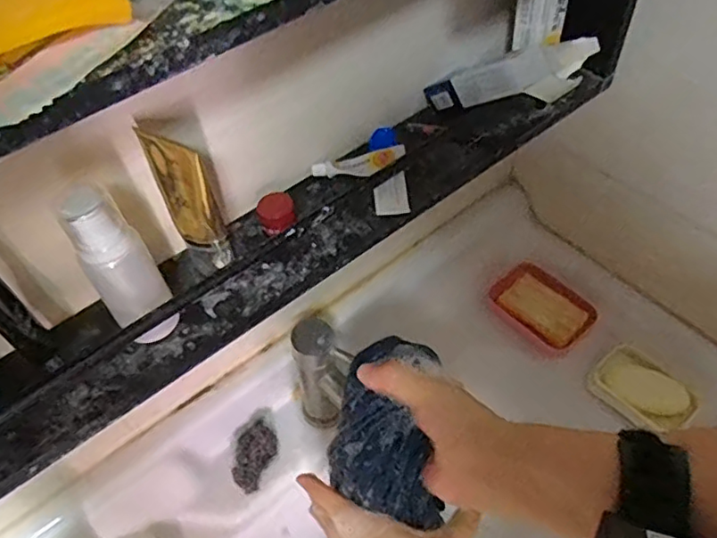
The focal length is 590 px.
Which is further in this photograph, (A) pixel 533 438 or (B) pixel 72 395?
(B) pixel 72 395

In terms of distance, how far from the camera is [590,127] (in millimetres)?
701

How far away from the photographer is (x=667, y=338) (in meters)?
0.75

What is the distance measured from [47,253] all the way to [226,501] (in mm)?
389

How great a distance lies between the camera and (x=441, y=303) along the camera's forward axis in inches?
31.85

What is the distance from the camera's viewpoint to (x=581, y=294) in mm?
807

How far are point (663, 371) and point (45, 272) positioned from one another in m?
0.69

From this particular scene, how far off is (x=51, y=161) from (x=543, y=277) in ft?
2.08

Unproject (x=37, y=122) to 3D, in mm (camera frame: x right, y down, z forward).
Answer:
(-146, -67, 271)

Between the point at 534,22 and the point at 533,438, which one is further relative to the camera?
the point at 534,22

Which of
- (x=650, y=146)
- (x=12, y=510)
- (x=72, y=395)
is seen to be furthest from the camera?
(x=650, y=146)

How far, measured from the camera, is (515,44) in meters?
0.61

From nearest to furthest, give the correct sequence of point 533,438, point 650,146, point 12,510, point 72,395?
point 533,438 → point 72,395 → point 12,510 → point 650,146

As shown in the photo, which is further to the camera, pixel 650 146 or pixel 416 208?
pixel 650 146

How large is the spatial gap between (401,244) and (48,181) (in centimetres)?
49.7

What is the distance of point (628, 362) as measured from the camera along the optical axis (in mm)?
751

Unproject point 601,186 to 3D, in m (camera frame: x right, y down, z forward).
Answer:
(0.304, -0.103, 0.743)

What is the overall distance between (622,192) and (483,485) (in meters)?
0.48

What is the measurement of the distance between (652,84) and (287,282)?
0.42 metres

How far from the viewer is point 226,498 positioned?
0.69 m

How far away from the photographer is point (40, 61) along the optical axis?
0.29m

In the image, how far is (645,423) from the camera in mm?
707

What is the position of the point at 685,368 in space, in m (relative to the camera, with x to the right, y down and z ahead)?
(0.401, 0.122, 0.729)
